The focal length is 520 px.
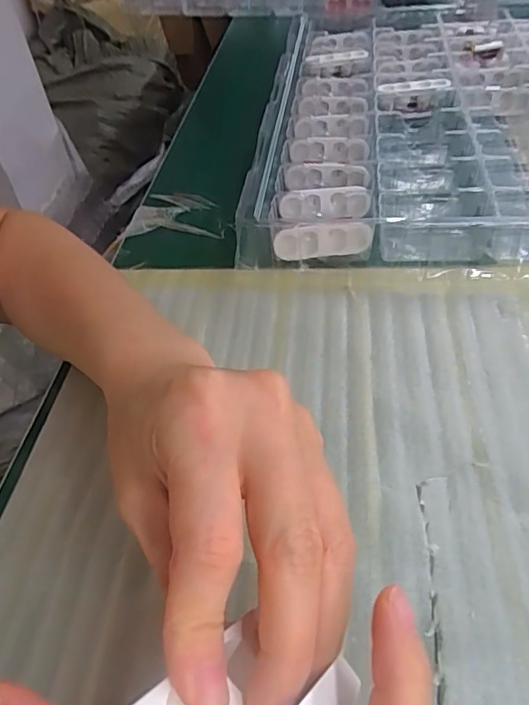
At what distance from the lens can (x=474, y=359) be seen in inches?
11.15

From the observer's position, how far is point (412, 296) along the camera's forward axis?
12.78 inches

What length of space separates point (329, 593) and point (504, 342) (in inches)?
8.44

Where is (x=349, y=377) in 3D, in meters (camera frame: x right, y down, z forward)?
(0.046, 0.015, 0.281)

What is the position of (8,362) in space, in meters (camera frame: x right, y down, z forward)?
(-0.497, 0.027, 1.019)

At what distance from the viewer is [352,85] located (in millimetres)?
526

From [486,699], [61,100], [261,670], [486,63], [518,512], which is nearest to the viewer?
[261,670]

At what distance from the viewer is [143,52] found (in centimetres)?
155.1

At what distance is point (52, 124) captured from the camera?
52.85 inches

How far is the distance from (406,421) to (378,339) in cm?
6.4

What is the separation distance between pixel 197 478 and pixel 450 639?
12.0 cm

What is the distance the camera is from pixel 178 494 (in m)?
0.121

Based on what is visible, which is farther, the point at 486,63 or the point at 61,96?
the point at 61,96

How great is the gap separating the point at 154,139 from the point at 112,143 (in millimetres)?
122

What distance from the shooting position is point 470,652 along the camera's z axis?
0.553 ft

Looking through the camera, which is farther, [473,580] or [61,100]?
[61,100]

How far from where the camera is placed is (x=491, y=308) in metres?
0.313

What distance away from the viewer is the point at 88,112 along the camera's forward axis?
4.701 feet

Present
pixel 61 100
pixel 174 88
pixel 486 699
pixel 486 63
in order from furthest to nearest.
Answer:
1. pixel 174 88
2. pixel 61 100
3. pixel 486 63
4. pixel 486 699

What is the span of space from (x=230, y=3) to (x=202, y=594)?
3.025ft

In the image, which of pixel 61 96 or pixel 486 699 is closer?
pixel 486 699

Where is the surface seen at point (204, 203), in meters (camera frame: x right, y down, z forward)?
(-0.048, -0.115, 0.437)

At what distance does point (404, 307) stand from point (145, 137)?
1.387 metres
